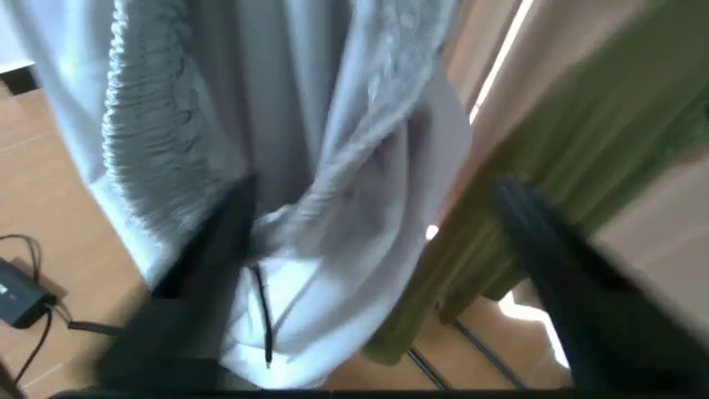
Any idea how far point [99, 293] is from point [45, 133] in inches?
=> 25.8 inches.
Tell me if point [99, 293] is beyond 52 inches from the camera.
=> No.
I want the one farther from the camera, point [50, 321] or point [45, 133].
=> Point [45, 133].
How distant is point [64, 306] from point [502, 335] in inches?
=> 45.9 inches.
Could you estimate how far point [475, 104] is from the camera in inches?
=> 30.8 inches.
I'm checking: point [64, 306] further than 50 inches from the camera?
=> No.
